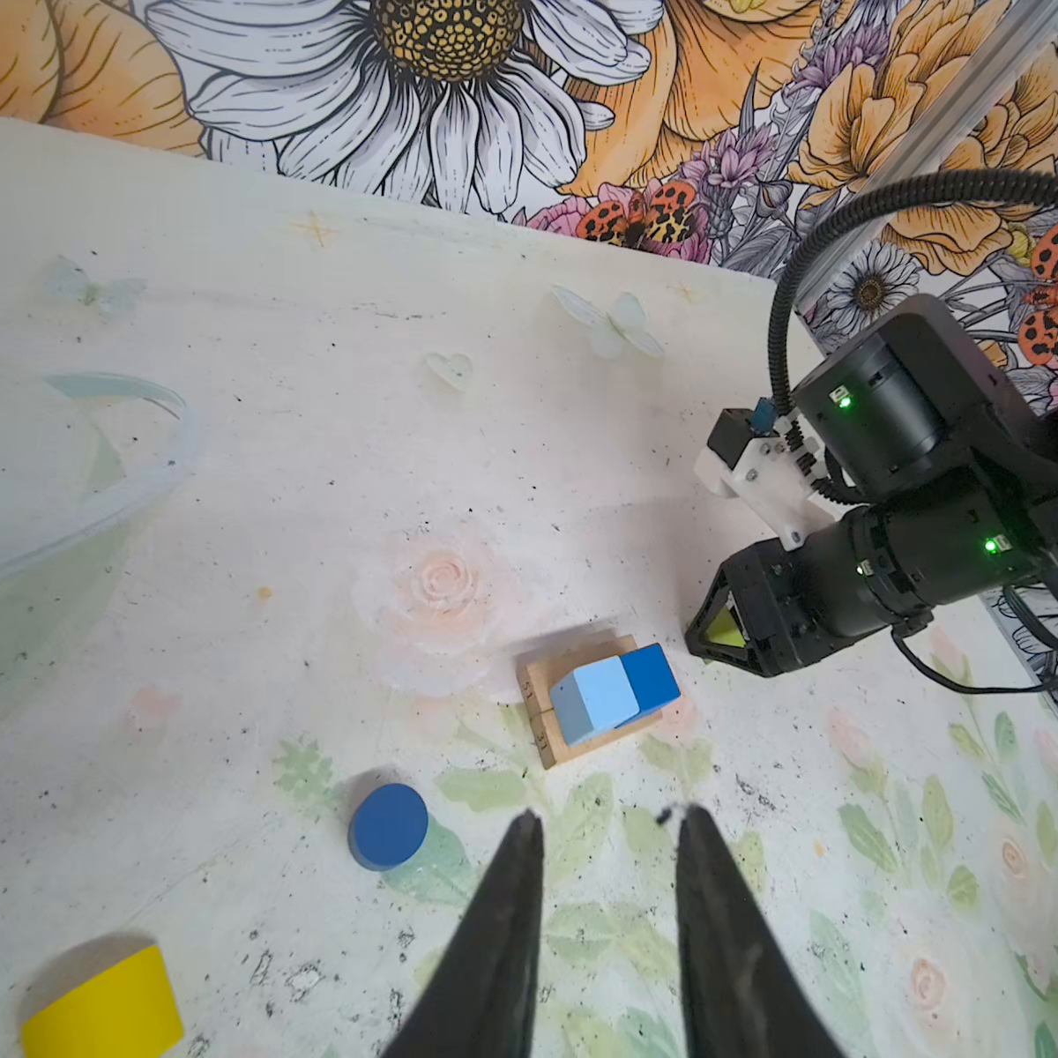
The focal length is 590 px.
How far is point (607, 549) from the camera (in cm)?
40.8
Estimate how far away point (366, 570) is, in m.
0.316
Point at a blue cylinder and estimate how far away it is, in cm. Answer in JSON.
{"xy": [388, 823], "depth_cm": 24.9}
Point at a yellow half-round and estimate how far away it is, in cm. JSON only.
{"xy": [104, 1012], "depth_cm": 18.5}
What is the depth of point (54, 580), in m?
0.247
